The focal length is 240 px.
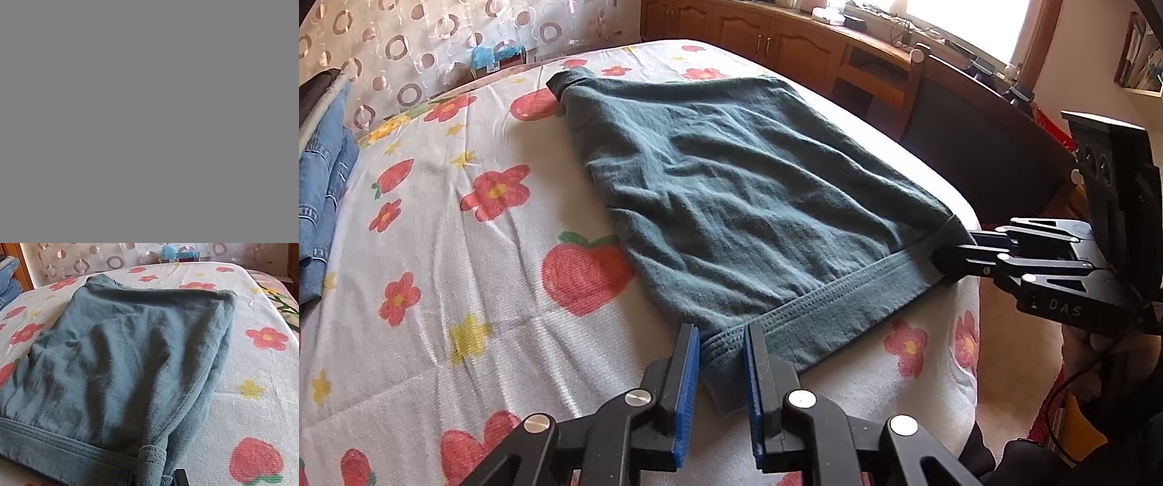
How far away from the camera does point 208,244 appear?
2027 millimetres

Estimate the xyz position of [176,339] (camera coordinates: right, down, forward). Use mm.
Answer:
(22, -21, 210)

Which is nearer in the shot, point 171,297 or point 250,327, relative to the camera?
point 250,327

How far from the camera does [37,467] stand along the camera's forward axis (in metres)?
0.133

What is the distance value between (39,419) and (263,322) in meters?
0.222

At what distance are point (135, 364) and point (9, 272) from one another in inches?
18.76

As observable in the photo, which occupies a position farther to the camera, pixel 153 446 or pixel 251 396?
pixel 251 396

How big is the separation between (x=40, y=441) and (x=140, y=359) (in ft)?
0.322

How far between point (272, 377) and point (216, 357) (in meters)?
0.045

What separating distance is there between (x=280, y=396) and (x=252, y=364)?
39 millimetres

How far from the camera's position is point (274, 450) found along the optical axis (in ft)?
0.387

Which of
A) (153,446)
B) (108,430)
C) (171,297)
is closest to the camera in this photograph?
(153,446)

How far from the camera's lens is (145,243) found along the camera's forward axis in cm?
209.5

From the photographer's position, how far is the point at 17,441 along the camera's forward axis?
0.146 meters

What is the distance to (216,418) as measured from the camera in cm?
14.2

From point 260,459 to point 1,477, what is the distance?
0.162 m

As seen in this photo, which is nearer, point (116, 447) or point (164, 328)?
point (116, 447)

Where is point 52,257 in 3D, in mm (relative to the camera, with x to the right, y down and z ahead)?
(-922, -1100, 2200)

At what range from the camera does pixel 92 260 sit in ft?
7.248

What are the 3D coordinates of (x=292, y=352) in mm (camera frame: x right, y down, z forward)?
(119, -15, 188)

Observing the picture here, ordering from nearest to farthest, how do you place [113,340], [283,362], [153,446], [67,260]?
[153,446] < [283,362] < [113,340] < [67,260]

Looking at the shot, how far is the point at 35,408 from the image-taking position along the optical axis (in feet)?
0.556

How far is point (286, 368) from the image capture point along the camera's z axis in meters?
0.172
